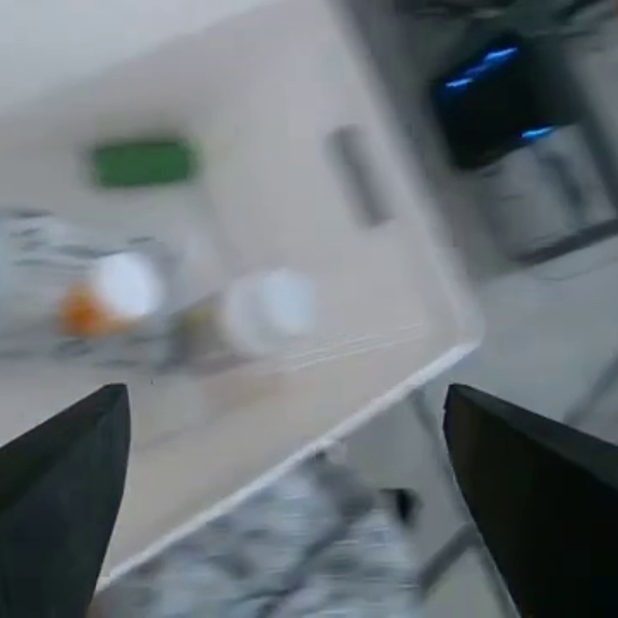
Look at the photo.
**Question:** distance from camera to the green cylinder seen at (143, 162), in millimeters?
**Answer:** About 509 millimeters.

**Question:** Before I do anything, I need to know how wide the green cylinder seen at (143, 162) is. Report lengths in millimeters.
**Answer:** About 45 millimeters.

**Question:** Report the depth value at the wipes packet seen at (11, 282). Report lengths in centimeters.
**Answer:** About 38.2 centimeters.

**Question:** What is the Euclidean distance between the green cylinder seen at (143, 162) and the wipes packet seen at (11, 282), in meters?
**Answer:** About 0.185 meters.

